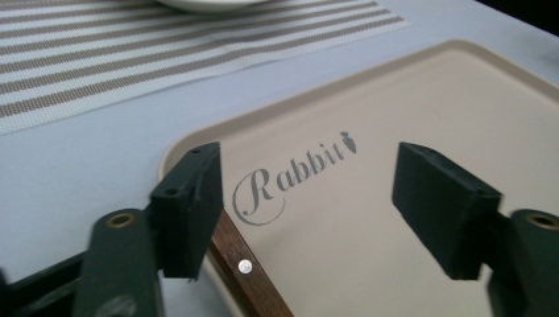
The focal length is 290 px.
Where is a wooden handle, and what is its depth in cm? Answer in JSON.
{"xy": [259, 296], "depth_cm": 11.6}
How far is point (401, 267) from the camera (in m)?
0.150
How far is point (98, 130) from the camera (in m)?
0.174
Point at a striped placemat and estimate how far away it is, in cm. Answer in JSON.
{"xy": [94, 52], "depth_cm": 22.1}
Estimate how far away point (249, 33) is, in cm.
28.2
